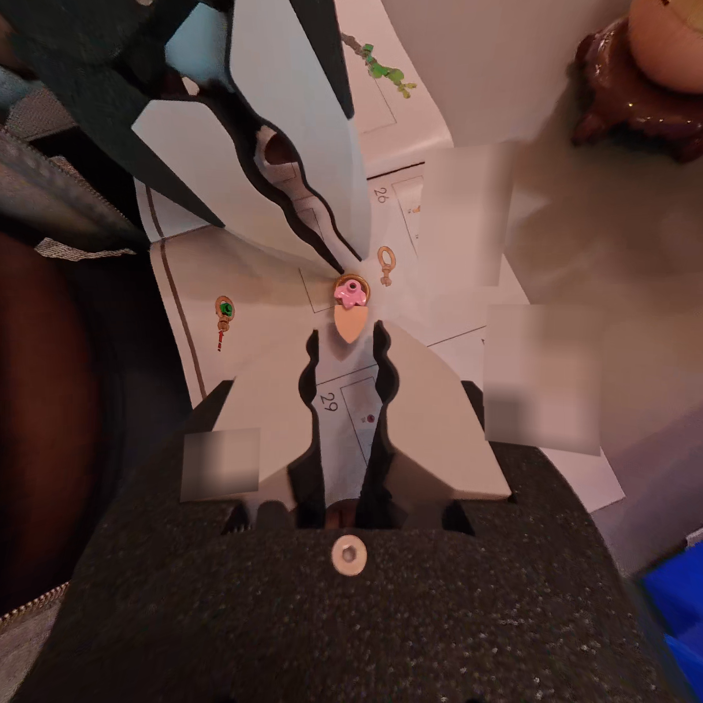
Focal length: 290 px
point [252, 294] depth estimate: 0.152 m
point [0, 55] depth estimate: 0.151 m
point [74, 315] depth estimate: 0.172 m
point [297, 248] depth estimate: 0.131 m
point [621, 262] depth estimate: 0.160 m
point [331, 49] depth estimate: 0.091 m
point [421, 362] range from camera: 0.101 m
